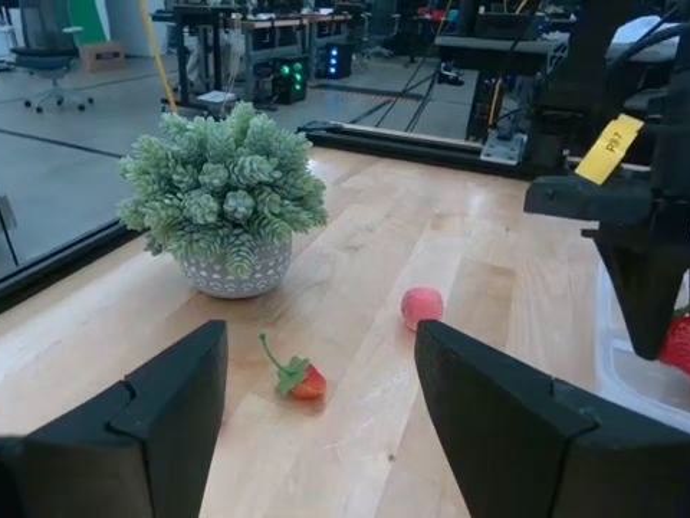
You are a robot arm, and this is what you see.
Which direction in the picture, left or right, would the spiky green ball plant travel if it were pushed directly toward the gripper?
A. right
B. left
A. right

If a banner gradually covered the image from the bottom up, which of the spiky green ball plant or the strawberry located at 301,380 would be hidden first?
A. the spiky green ball plant
B. the strawberry
B. the strawberry

